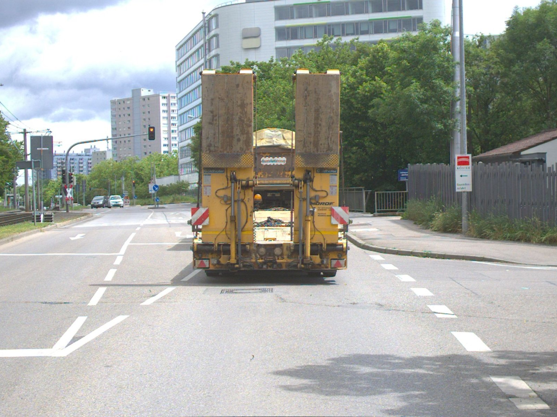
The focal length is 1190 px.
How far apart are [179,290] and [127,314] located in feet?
12.1

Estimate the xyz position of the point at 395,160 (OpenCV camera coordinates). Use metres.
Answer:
(6.03, -2.48, 61.60)

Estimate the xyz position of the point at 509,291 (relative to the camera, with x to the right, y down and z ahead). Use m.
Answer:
(3.60, 1.28, 18.64)

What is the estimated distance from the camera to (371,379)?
974 cm

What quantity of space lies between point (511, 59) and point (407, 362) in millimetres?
44865

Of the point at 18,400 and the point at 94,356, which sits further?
the point at 94,356

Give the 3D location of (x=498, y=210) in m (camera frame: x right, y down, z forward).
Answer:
(5.77, 0.05, 31.30)

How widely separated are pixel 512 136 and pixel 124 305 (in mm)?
41803

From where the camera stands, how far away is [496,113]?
54.8 m

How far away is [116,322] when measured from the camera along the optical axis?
44.7 feet

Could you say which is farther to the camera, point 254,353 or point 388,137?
point 388,137

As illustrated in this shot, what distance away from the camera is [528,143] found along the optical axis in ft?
168

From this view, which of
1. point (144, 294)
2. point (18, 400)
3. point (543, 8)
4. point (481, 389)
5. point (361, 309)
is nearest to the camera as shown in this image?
point (18, 400)

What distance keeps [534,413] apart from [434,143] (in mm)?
45569

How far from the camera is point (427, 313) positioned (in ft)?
49.1

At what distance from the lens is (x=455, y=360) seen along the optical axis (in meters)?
10.9

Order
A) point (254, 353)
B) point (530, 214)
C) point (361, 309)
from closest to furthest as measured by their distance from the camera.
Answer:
point (254, 353)
point (361, 309)
point (530, 214)

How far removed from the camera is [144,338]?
12.1m

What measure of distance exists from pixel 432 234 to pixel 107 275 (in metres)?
13.7

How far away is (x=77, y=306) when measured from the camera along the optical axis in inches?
614

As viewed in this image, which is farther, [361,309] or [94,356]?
[361,309]

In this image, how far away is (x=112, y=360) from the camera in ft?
34.6

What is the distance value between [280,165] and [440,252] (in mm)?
4847
